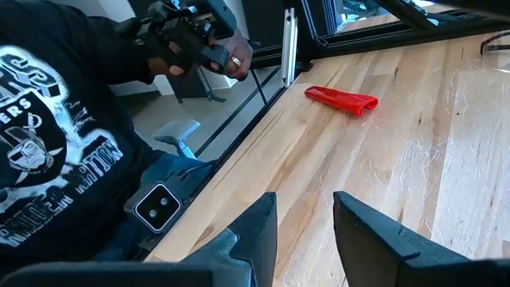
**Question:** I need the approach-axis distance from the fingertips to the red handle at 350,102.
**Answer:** 28.2 cm

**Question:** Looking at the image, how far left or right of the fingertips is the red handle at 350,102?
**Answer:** 8.4 cm right

